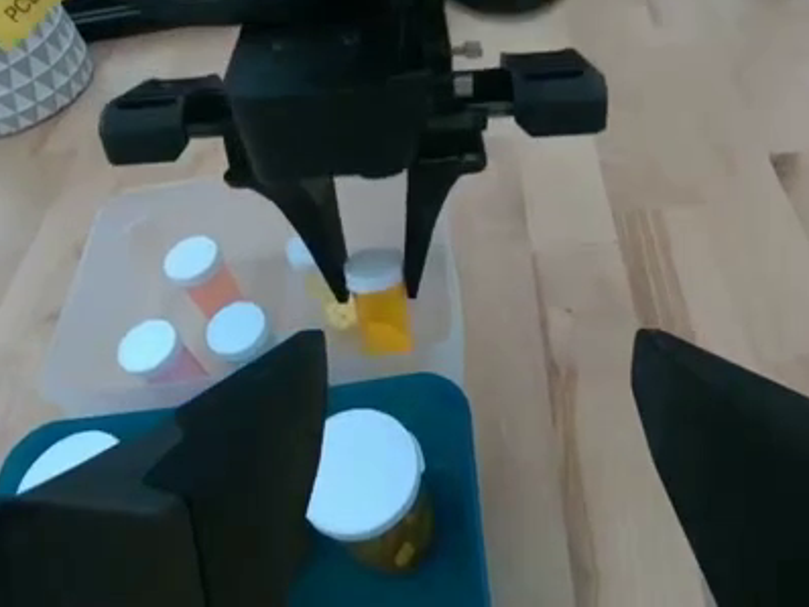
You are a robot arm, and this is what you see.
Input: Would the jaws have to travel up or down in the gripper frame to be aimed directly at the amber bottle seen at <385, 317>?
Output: Move the gripper down.
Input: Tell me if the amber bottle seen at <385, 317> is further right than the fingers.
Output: Nope
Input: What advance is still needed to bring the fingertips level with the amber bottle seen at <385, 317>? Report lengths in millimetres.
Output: Still 157 millimetres.
